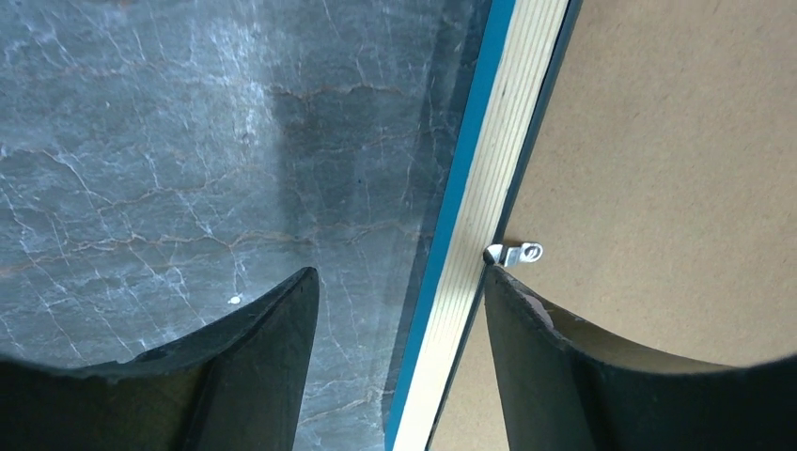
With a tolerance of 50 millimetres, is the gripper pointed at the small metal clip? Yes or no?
yes

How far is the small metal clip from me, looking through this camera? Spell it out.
one hundred fifty-three millimetres

